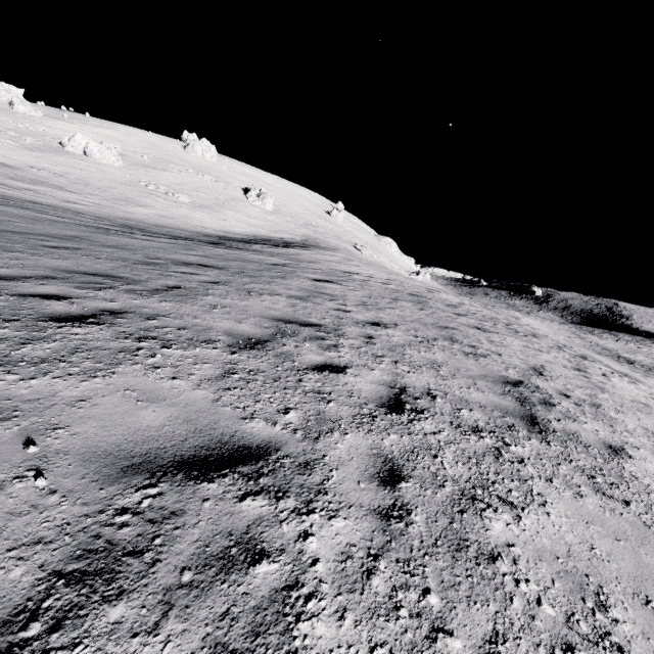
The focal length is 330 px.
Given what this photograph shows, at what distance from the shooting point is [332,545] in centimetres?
194

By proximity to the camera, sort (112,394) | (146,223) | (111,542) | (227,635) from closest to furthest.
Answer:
(227,635), (111,542), (112,394), (146,223)

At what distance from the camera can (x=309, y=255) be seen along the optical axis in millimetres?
23906

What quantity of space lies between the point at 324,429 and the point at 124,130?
82151 millimetres

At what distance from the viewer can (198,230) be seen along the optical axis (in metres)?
32.9

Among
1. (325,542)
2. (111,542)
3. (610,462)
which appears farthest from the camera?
(610,462)

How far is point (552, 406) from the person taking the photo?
5.57m

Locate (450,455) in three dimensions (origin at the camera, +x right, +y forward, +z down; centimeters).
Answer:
(122, 323, 127)

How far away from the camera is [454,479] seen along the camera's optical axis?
2865 mm

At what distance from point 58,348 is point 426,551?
3.71 metres

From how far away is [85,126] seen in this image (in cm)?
5719

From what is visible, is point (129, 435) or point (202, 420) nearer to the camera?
point (129, 435)

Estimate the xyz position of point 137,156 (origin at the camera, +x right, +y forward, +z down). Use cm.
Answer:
(-3107, 5359, -2789)

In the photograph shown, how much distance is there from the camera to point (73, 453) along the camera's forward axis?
207cm

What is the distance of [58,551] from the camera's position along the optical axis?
5.01ft

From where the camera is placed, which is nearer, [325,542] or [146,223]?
[325,542]

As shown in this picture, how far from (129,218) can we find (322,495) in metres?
31.2

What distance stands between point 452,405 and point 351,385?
1.46 m

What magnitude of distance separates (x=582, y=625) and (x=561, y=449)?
2.60 meters

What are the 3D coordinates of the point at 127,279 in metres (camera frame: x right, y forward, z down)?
(-4.01, 6.56, -0.95)

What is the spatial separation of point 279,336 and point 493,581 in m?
3.97

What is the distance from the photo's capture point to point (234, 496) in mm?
2084

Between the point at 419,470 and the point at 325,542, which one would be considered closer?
the point at 325,542
